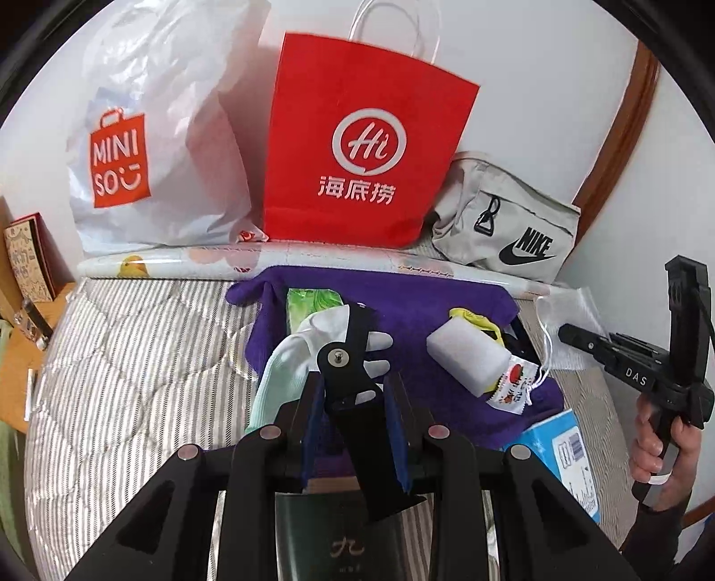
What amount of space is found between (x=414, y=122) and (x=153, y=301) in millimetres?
360

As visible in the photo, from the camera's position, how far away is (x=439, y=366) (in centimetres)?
28.9

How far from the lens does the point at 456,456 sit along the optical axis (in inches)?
2.63

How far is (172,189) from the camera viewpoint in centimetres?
20.7

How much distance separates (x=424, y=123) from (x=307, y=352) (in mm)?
277

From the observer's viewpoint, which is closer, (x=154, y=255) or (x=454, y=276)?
(x=154, y=255)

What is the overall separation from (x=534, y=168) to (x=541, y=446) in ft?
1.761

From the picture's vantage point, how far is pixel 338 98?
8.78 inches

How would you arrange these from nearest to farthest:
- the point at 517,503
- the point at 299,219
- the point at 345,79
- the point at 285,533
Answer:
the point at 517,503
the point at 285,533
the point at 345,79
the point at 299,219

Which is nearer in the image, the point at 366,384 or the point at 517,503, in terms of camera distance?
the point at 517,503

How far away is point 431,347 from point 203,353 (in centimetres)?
23.2

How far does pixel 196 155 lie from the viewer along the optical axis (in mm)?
199

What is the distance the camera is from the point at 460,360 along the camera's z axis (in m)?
0.251

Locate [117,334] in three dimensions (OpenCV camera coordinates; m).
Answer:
(-0.255, 0.025, 0.215)

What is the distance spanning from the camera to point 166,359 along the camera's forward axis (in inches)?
8.67

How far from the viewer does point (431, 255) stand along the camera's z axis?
0.428m

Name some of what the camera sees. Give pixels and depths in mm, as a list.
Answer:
- strawberry-printed sachet [514,389]: 264 mm
- purple cloth [401,295]: 324 mm
- white plastic bag [178,134]: 170 mm
- black strap [357,420]: 116 mm
- striped mattress [134,340]: 220 mm
- red paper bag [357,134]: 258 mm

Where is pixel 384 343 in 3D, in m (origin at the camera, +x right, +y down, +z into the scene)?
(0.031, 0.033, 0.270)
